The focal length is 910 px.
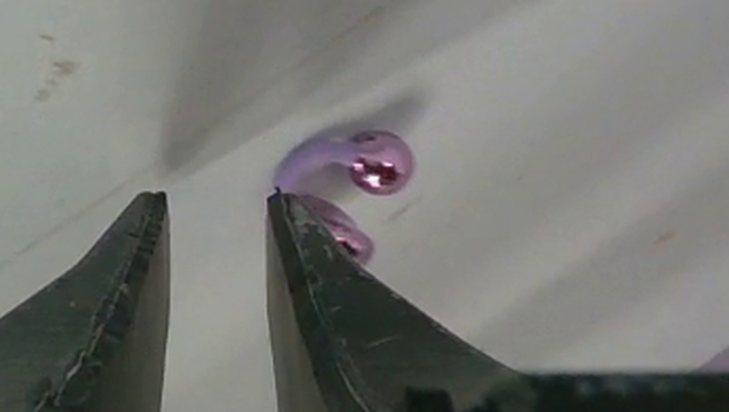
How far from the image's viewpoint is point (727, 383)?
0.04 metres

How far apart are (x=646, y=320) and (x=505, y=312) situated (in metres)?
0.13

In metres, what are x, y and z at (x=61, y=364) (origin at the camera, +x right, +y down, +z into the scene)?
(-0.026, 0.014, 0.076)

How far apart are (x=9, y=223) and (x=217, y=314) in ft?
0.23

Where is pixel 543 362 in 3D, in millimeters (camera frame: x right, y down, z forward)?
(67, 60, 375)

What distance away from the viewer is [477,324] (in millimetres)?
300

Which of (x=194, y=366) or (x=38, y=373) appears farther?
(x=194, y=366)

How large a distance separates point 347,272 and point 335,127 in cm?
7.2

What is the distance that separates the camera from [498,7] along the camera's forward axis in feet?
0.58

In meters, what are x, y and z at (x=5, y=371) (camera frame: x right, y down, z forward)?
(-0.030, 0.014, 0.074)

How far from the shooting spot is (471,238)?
0.816 feet

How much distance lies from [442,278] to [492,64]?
83mm

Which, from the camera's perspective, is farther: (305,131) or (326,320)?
(305,131)

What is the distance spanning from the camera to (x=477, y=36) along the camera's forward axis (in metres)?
0.18

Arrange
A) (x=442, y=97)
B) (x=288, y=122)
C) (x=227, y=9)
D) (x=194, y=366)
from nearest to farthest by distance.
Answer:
(x=227, y=9), (x=288, y=122), (x=442, y=97), (x=194, y=366)

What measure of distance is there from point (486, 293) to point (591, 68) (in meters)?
0.09

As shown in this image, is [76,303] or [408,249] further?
[408,249]

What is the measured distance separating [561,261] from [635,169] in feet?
0.13

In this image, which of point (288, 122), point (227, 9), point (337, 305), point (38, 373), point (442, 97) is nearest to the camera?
point (38, 373)

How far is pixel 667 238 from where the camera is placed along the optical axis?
0.35 m

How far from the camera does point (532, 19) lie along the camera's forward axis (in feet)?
0.62

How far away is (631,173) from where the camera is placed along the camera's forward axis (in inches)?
11.09

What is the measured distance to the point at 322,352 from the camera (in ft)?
0.28
